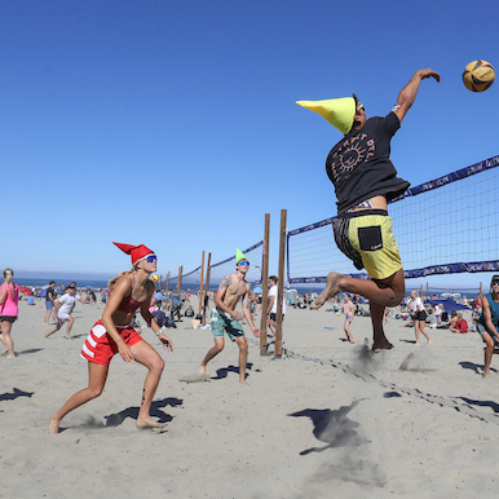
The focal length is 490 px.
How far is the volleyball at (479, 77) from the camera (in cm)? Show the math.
Opposite edges: (462, 76), (495, 76)
True span: about 27.4 cm
Span in the image = 495 - 462 = 33 px
Depth = focal length * true span / span in the image = 490 * 27.4 / 33 = 406.8 cm
